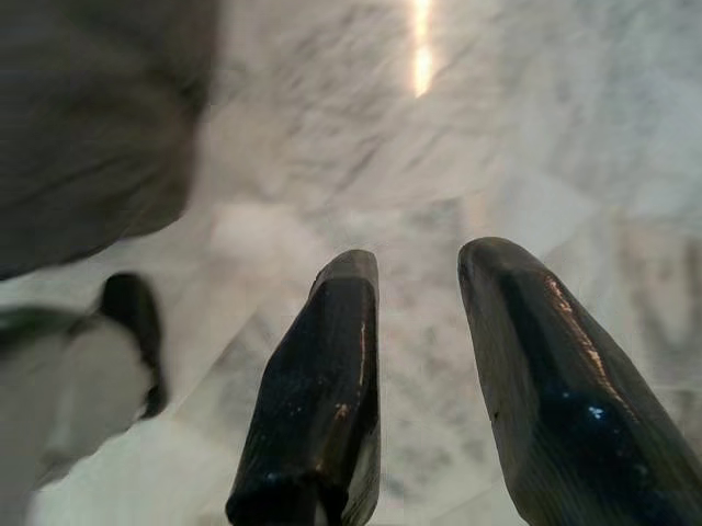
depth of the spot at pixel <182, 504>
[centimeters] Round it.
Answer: 60 centimeters
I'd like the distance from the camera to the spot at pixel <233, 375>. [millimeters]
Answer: 625 millimeters
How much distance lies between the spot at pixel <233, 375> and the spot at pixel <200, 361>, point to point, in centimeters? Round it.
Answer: 5 centimeters
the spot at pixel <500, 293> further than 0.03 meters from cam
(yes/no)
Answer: yes
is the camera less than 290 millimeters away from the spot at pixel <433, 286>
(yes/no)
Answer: no
